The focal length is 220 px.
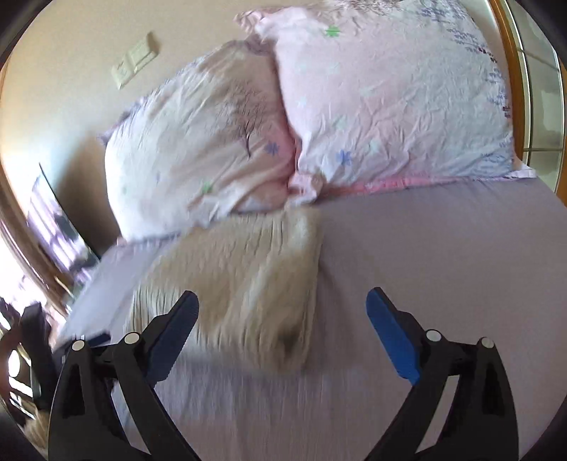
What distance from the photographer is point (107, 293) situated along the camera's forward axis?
1.197 ft

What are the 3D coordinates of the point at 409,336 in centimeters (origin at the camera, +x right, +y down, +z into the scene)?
(4.9, 4.0, 6.7)

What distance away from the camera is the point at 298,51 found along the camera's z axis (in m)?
0.245

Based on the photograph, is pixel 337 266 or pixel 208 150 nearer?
pixel 337 266

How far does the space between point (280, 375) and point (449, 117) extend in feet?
1.181

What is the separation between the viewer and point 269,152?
34.0 cm

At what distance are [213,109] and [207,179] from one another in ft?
0.403

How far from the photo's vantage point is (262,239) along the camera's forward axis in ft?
0.795

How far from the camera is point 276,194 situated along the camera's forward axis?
35.5cm

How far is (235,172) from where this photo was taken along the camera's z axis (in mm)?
346

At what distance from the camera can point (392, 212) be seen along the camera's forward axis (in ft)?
0.895

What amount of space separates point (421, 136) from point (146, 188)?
1.612ft

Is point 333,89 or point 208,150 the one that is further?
point 208,150

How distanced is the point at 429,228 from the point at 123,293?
533 mm

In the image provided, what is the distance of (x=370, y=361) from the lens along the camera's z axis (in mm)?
146

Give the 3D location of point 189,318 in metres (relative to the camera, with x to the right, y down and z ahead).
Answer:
(-0.048, 0.044, 0.098)

